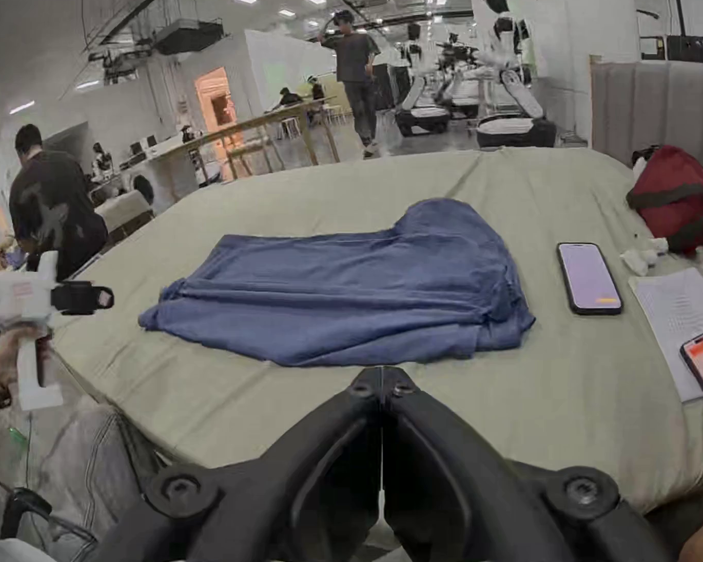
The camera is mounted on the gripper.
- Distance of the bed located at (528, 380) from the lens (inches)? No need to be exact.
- ~10 in
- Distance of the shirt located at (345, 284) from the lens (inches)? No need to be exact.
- ~18 in
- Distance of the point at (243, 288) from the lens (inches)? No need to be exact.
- ~20 in
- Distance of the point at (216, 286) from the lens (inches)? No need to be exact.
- ~21 in
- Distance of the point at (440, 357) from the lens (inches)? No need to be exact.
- ~13 in
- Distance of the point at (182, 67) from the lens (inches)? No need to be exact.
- ~222 in
